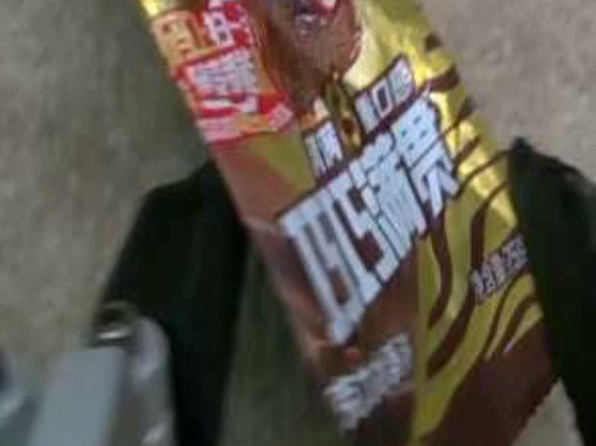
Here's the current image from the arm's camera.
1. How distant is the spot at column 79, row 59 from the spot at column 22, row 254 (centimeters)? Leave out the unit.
3.2
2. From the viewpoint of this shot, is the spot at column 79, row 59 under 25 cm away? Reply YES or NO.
YES.
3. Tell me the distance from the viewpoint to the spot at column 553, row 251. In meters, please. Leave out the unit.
0.102
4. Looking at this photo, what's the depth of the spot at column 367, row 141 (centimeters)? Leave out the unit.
11.6
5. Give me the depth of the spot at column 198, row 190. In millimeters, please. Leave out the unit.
103
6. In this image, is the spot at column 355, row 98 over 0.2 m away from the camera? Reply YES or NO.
NO.
